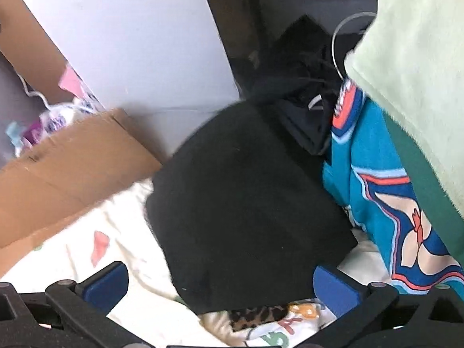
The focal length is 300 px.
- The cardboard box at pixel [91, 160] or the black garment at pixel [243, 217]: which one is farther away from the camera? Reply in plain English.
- In this photo, of the cardboard box at pixel [91, 160] and the black garment at pixel [243, 217], the more distant one is the cardboard box.
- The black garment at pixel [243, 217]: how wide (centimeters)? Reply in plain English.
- The black garment at pixel [243, 217] has a width of 27.6 centimeters.
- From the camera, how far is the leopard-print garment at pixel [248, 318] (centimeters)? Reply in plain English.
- From where the picture was taken, the leopard-print garment at pixel [248, 318] is about 43.1 centimeters away.
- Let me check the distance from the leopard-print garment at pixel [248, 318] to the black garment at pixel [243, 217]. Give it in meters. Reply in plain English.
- The estimated distance from the black garment at pixel [243, 217] to the leopard-print garment at pixel [248, 318] is 0.158 meters.
